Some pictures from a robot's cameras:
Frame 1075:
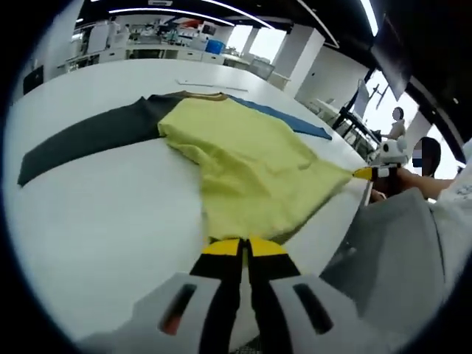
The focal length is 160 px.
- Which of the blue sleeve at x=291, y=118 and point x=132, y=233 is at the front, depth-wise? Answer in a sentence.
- The blue sleeve at x=291, y=118 and point x=132, y=233 differ in depth, and the closer of them is point x=132, y=233.
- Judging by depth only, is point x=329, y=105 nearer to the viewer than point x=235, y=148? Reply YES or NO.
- NO.
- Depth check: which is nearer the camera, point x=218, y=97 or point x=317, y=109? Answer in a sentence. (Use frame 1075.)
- Of point x=218, y=97 and point x=317, y=109, the lower depth value goes to point x=218, y=97.
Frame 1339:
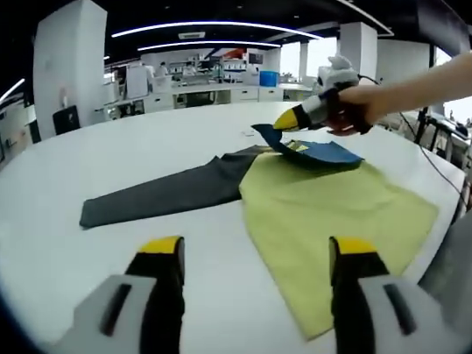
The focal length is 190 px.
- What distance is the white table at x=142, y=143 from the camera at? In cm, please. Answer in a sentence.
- Along the camera's viewing axis, the white table at x=142, y=143 is 55.1 cm out.
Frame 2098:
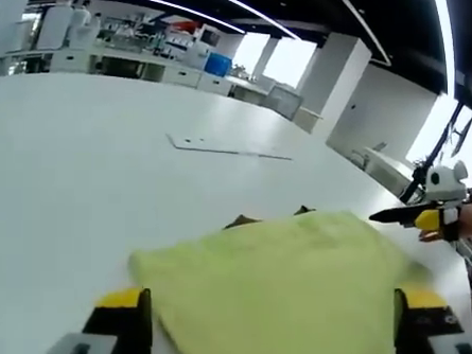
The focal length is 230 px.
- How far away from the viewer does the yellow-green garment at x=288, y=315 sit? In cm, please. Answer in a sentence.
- From where the picture was taken, the yellow-green garment at x=288, y=315 is about 15.1 cm away.
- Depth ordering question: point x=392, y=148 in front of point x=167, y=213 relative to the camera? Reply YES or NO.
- NO.
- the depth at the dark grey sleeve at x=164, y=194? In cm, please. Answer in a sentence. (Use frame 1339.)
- The depth of the dark grey sleeve at x=164, y=194 is 32.5 cm.
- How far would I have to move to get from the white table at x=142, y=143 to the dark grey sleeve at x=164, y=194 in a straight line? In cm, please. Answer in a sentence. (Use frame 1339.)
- Between the white table at x=142, y=143 and the dark grey sleeve at x=164, y=194, the distance is 31.9 cm.
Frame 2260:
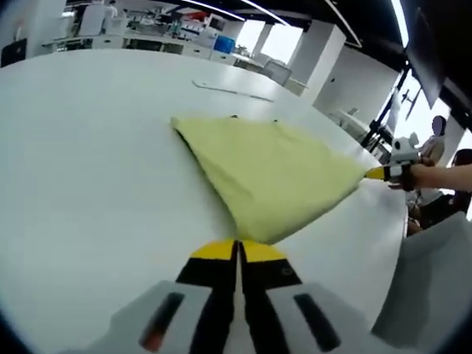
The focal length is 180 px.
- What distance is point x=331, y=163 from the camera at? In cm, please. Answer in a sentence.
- Point x=331, y=163 has a depth from the camera of 34.6 cm.
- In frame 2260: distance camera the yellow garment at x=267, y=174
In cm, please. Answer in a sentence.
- The distance between the lens and the yellow garment at x=267, y=174 is 23.0 cm.
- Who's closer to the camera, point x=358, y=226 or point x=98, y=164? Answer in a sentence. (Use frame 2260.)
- When point x=358, y=226 and point x=98, y=164 are compared by distance to the camera, the closer is point x=98, y=164.
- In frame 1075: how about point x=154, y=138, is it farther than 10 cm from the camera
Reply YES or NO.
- YES.
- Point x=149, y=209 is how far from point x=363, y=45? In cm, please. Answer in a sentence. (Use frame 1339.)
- Between point x=363, y=45 and point x=149, y=209, the distance is 499.1 cm.
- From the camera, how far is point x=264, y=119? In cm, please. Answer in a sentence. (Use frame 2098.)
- The distance from the camera to point x=264, y=119 comes out to 86.6 cm.
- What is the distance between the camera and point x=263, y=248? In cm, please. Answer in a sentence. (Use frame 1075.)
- The range from the camera to point x=263, y=248 is 9.8 cm.
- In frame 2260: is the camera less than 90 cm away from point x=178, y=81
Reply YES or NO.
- YES.
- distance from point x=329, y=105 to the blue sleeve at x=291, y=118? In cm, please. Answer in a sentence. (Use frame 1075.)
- From point x=329, y=105 to the blue sleeve at x=291, y=118 it is 247.6 cm.
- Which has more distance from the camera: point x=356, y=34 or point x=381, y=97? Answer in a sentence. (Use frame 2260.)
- When point x=381, y=97 and point x=356, y=34 are compared by camera distance, the farther is point x=381, y=97.
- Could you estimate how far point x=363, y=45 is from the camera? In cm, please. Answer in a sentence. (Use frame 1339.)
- In camera coordinates, point x=363, y=45 has a depth of 268.8 cm.
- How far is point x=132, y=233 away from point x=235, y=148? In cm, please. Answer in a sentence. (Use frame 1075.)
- The direct distance between point x=132, y=233 and point x=235, y=148 works out to 19.4 cm.
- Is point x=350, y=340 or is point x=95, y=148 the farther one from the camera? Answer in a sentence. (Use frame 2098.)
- Seen from the camera, of point x=350, y=340 and point x=95, y=148 the further one is point x=95, y=148.
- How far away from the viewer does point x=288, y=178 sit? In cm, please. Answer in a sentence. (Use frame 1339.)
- The camera is separated from point x=288, y=178 by 35.6 cm.
